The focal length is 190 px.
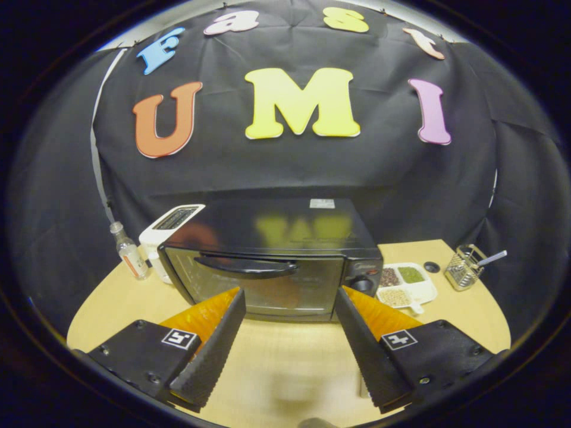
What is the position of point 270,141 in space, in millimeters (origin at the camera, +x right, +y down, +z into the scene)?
(-48, -253, 545)

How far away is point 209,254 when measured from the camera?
0.783ft

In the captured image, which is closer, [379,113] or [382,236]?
[379,113]

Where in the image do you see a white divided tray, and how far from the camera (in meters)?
(407, 285), 0.343 meters

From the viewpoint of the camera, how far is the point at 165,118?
503 mm

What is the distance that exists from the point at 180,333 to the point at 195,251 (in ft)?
0.64

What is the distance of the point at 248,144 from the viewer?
0.55 meters

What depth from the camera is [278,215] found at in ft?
1.13

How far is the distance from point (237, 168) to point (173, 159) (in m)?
0.25

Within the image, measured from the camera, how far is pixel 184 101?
484mm

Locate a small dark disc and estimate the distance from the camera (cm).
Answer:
(432, 267), 38.9 cm

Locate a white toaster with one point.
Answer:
[169,229]

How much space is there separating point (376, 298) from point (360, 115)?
1.925 feet

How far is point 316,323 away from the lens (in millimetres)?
305

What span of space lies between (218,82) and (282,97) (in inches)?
9.52

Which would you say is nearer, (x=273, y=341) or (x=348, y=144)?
(x=273, y=341)

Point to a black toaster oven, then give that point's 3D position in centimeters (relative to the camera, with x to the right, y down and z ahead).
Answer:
[270, 261], at (-1.8, 6.7, 22.7)

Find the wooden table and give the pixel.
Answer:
(288, 368)

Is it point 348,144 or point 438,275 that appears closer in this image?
point 438,275

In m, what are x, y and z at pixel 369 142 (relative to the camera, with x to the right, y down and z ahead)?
(0.258, -0.257, 0.518)

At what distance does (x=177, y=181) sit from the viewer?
0.59 m

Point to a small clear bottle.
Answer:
[131, 252]

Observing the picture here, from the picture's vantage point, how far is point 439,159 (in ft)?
1.63
